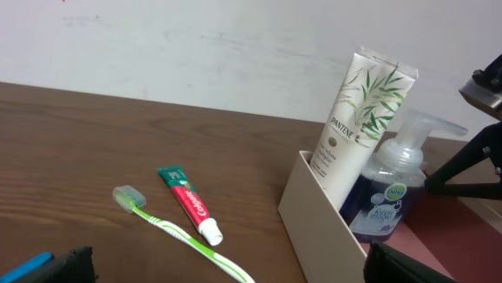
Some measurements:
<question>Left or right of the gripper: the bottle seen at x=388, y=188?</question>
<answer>Right.</answer>
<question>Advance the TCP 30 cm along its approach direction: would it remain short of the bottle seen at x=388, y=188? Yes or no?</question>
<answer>No.</answer>
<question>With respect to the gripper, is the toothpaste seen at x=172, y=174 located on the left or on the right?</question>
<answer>Left.</answer>
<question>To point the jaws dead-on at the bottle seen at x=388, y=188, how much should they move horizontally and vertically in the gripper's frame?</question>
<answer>17.6 cm right, then 9.0 cm down.</answer>
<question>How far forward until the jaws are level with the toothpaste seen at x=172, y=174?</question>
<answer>~25.8 cm.</answer>
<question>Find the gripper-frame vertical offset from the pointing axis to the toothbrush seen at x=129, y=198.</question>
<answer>11.3 cm down.</answer>
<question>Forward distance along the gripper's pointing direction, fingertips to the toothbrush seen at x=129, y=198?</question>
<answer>~20.1 cm.</answer>
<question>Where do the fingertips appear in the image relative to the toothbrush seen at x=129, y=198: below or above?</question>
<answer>Below.</answer>
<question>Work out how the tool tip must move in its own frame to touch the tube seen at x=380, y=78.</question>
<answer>13.3 cm right, then 2.8 cm up, then 17.3 cm forward.</answer>
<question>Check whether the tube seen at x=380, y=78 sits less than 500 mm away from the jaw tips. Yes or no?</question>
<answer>Yes.</answer>
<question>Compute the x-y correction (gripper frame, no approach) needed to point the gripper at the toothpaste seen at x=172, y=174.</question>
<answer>6.8 cm left, then 11.3 cm down.</answer>
